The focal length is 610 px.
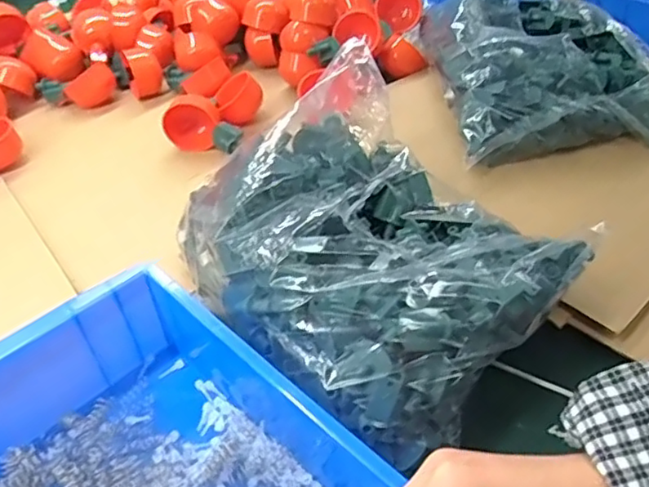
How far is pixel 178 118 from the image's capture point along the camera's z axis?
0.722 metres

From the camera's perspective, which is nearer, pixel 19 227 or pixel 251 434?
pixel 251 434

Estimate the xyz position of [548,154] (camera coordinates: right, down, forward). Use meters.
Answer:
(0.245, -0.097, 0.639)

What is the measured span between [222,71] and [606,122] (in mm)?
479

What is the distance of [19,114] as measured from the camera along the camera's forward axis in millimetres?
838

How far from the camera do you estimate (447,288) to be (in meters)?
0.409

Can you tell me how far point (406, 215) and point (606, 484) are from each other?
29.3 centimetres

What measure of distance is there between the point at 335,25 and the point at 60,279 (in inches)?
18.11

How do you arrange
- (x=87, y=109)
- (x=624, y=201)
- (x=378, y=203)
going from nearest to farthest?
(x=378, y=203) < (x=624, y=201) < (x=87, y=109)

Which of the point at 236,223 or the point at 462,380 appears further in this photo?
the point at 236,223

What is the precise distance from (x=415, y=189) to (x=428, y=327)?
0.158 meters

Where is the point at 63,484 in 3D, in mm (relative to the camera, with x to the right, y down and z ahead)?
(-162, 151, 410)

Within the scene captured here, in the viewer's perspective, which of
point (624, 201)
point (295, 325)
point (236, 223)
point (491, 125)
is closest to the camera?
point (295, 325)

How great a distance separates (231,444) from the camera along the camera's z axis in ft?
1.408

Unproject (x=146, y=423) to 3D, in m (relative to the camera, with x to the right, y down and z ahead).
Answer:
(-0.123, 0.126, 0.450)

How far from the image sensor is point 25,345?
42.2 cm

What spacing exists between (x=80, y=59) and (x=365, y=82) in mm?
508

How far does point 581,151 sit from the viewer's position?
2.105ft

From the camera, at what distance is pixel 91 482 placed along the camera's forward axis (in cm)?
41.1

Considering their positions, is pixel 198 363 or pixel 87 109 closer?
pixel 198 363

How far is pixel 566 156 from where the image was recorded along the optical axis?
0.649 meters

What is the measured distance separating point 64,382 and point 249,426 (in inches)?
5.21

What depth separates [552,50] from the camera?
630mm
